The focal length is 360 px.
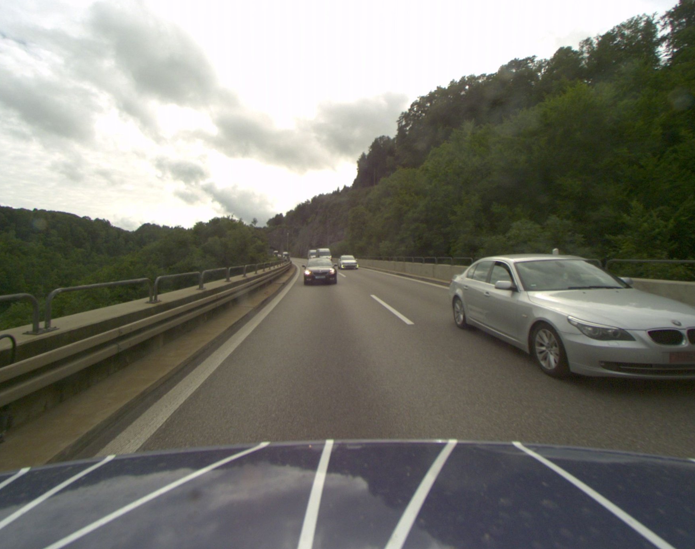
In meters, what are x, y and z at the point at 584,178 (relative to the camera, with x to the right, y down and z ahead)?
(15.71, -6.44, 24.81)

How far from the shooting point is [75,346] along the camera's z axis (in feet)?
12.5

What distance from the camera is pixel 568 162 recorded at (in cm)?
3091

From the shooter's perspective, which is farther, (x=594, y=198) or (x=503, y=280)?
(x=594, y=198)

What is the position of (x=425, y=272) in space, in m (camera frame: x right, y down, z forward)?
(4.56, -0.11, 21.92)

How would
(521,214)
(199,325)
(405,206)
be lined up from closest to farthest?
(199,325)
(521,214)
(405,206)

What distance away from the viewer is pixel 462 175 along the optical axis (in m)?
33.1

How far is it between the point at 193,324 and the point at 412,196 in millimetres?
45417

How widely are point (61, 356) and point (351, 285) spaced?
15.8 m

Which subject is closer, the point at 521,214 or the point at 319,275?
the point at 319,275

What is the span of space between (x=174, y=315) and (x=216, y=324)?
2.25m

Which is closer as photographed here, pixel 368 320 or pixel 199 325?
pixel 199 325

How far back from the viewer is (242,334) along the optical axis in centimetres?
797

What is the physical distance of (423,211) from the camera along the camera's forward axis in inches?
1440

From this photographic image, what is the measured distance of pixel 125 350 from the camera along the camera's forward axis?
180 inches

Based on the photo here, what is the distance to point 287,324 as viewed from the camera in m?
8.98

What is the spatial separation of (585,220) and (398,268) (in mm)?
12797

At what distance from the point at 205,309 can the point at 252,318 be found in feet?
8.57

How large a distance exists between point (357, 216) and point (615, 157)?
5231 centimetres

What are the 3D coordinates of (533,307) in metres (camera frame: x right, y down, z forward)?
(2.76, 0.48, 5.62)

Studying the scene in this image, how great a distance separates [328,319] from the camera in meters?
9.53

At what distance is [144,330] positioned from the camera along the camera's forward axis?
495cm

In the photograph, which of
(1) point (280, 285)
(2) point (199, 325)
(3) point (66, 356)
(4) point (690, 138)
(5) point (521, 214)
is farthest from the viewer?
(4) point (690, 138)
